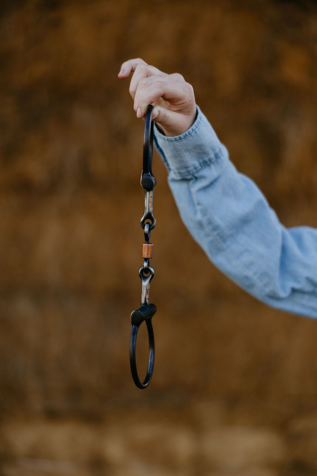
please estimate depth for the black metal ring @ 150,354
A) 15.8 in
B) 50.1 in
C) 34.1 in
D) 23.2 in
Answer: D
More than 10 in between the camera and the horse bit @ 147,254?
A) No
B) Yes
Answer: B
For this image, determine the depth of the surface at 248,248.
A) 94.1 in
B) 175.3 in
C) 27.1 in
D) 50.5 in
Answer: C
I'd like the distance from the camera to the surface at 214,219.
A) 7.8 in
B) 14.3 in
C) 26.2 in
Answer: C
